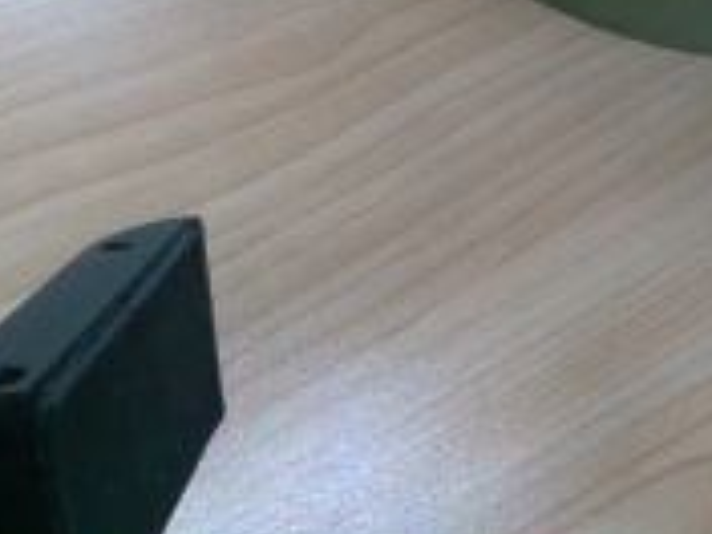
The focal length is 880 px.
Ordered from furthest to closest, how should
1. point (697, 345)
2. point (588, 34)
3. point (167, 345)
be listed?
1. point (588, 34)
2. point (697, 345)
3. point (167, 345)

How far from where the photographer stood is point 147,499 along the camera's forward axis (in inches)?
3.64

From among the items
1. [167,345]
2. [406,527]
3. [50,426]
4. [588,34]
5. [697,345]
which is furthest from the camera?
[588,34]

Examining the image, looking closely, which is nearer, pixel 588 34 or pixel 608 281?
pixel 608 281

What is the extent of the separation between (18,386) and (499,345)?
10.2 cm

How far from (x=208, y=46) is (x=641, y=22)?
0.104 m

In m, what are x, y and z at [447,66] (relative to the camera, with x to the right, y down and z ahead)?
(0.022, -0.047, 0.206)

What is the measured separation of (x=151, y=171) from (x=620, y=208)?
96 mm

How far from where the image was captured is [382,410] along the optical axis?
15.1 centimetres

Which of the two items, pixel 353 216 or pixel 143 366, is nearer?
pixel 143 366

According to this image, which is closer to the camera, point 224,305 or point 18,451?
point 18,451

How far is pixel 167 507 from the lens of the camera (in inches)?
3.87

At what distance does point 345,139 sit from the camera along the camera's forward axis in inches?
7.48

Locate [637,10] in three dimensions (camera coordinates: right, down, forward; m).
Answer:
(0.069, -0.063, 0.209)

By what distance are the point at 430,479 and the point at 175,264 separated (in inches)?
2.54

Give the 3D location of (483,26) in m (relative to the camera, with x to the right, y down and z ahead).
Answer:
(0.032, -0.059, 0.216)

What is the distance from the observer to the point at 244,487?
143mm

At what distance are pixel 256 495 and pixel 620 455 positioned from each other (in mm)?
62

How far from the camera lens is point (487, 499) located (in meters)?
0.142

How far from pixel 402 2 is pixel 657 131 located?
7.1 centimetres

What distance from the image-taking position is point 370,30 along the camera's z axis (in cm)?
21.2

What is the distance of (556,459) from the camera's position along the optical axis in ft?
0.481

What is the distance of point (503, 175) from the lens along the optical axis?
0.186 metres
